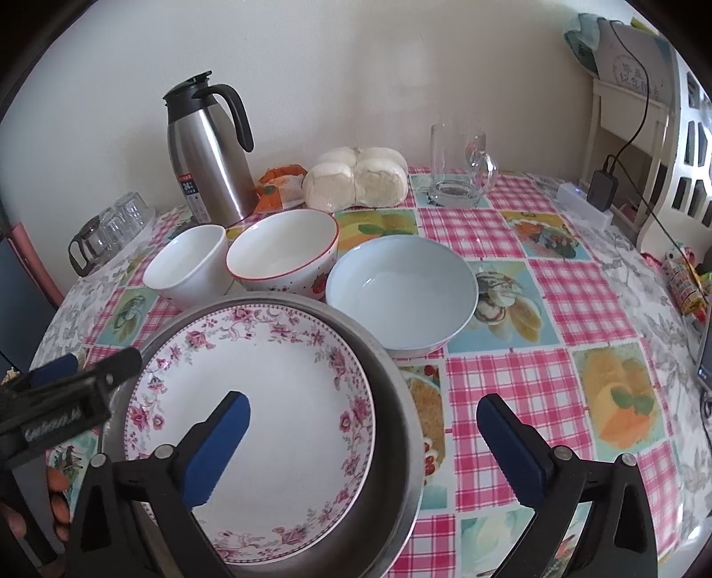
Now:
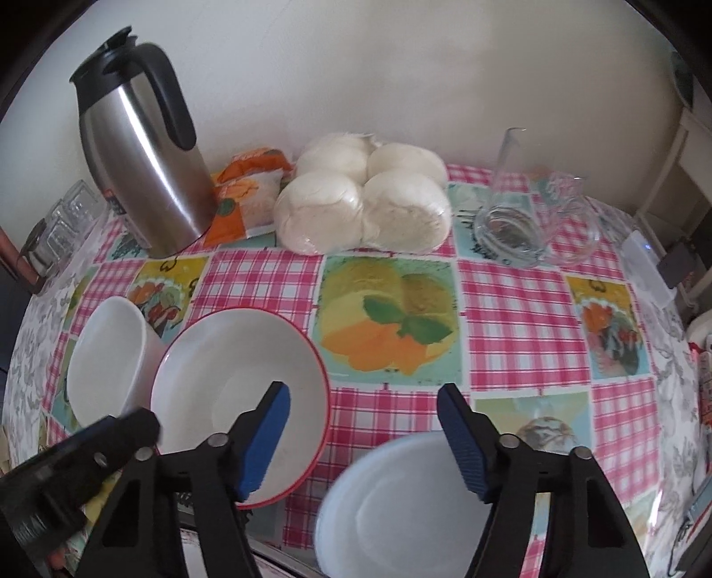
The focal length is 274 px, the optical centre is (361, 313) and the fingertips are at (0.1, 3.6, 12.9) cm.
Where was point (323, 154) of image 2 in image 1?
[330, 155]
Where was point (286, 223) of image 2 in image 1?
[311, 189]
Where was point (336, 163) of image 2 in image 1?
[337, 158]
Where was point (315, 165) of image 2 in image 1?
[325, 160]
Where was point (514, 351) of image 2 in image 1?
[457, 240]
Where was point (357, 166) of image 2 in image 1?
[350, 161]
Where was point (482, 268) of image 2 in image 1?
[434, 209]
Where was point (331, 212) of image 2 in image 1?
[336, 179]
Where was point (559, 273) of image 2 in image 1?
[493, 209]
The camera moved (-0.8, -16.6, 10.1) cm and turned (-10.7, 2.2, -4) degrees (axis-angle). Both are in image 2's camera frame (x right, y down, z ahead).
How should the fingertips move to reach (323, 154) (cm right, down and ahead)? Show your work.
Same point in image 1: (330, 155)
Lens distortion: too large to triangulate
Depth by eye ≈ 21.0 cm
Right of the camera ≈ -3.3 cm
Down from the camera ≈ -14.0 cm
Offset = (right, down, depth) - fingertips = (-3.3, -14.0, 21.0) - (0.1, 3.6, 12.9) = (-3.4, -17.6, 8.1) cm
Between the fingers? no
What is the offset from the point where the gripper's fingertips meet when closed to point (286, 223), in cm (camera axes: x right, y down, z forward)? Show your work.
Same point in image 1: (311, 189)
Lens distortion: too large to triangulate
Depth by eye ≈ 20.6 cm
Right of the camera ≈ -6.0 cm
Down from the camera ≈ -7.2 cm
Offset = (right, down, depth) - fingertips = (-6.0, -7.2, 20.6) - (0.1, 3.6, 12.9) = (-6.1, -10.8, 7.7) cm
Between the fingers? no
